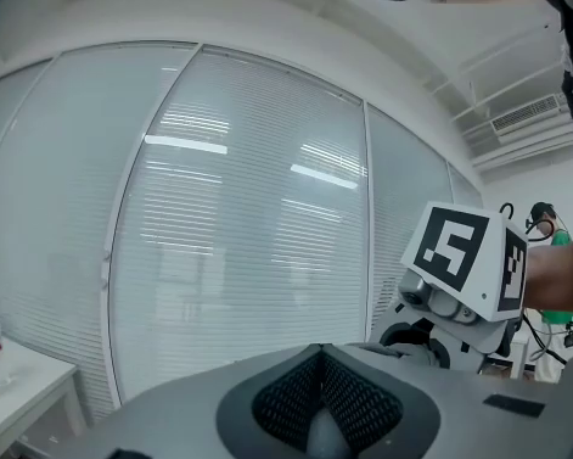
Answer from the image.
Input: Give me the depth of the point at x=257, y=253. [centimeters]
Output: 71.6 centimeters or so.
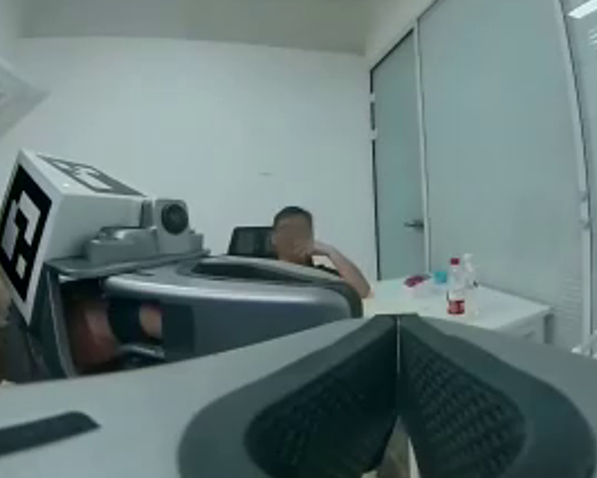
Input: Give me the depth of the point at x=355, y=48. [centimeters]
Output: 280.3 centimeters or so.
